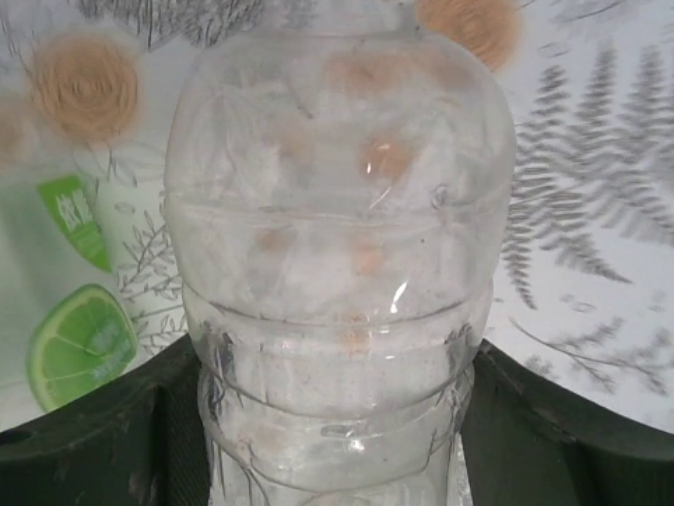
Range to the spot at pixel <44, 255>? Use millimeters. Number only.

172

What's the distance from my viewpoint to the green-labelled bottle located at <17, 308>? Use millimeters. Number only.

168

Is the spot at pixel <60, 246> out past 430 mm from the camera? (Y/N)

N.

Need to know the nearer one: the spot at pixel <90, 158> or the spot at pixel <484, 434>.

spot at pixel <484, 434>

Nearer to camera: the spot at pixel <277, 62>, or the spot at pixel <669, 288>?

spot at pixel <277, 62>

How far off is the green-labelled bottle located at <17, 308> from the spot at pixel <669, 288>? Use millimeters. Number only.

258

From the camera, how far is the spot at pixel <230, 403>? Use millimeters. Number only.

124

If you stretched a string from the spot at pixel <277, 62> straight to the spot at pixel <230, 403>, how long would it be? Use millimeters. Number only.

75

